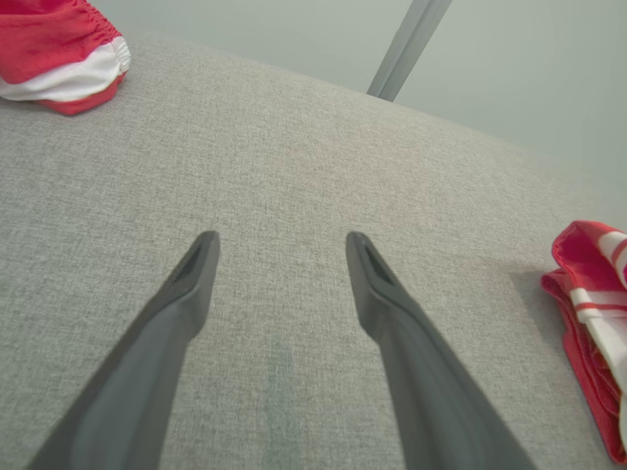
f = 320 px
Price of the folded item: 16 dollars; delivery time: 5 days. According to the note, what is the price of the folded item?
The folded item is priced at 16 dollars.
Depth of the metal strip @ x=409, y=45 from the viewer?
64.5cm
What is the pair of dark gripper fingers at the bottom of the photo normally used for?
They are used for grasping and holding objects.
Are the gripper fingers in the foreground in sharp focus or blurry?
The gripper fingers look blurry, especially toward the bottom of the photo.
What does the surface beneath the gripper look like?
A plain grey, fabric-like surface
